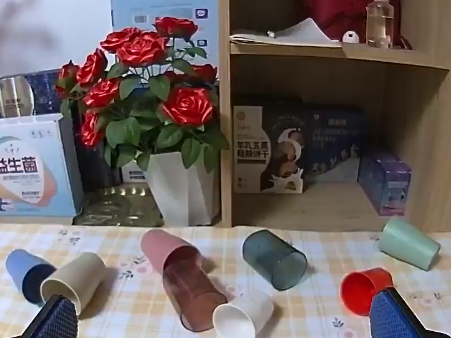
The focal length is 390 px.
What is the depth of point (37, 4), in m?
0.91
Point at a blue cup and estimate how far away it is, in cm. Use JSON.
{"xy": [27, 269], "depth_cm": 52.7}
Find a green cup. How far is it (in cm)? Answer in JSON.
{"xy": [401, 241], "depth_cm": 62.4}
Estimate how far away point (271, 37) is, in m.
0.65
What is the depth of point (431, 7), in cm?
61.8
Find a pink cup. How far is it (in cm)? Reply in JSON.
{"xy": [162, 247], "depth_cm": 59.9}
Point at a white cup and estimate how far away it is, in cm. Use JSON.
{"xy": [238, 320], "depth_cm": 48.6}
